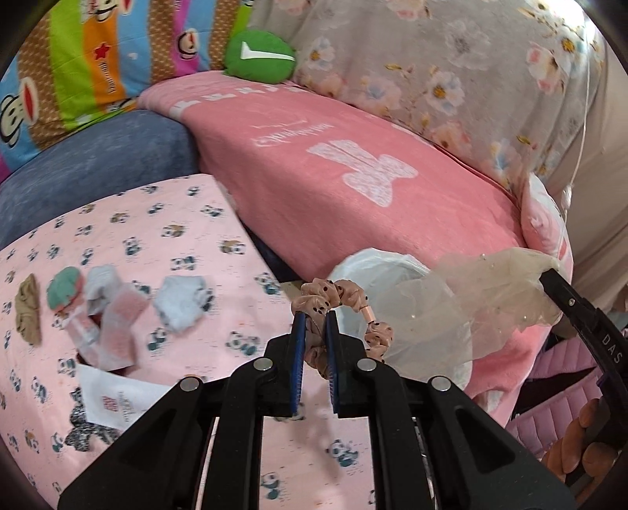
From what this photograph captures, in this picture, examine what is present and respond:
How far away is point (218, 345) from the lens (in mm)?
243

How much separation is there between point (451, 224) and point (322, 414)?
1.498 ft

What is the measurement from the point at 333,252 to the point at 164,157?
569 millimetres

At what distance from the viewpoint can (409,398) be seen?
66mm

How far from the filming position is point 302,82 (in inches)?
38.78

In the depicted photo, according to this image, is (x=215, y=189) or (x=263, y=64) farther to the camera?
(x=263, y=64)

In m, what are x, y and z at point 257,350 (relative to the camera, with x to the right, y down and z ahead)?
(-0.065, 0.108, 0.253)

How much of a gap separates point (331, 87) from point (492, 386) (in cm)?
126.0

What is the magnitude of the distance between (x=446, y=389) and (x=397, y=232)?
0.368 meters

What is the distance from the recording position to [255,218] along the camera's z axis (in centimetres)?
58.3

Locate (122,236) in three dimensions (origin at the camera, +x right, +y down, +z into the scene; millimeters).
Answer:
(-301, -28, 288)

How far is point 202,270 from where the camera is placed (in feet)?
0.980

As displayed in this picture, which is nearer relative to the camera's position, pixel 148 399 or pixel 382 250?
pixel 148 399

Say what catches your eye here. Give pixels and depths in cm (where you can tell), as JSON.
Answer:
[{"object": "bin bag", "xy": [376, 271], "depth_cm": 39.4}, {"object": "dotted scrunchie", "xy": [341, 298]}]

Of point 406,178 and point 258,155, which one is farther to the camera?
point 406,178

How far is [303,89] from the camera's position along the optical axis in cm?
102.1

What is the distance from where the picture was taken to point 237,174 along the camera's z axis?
544 mm

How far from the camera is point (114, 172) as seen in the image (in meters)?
0.445
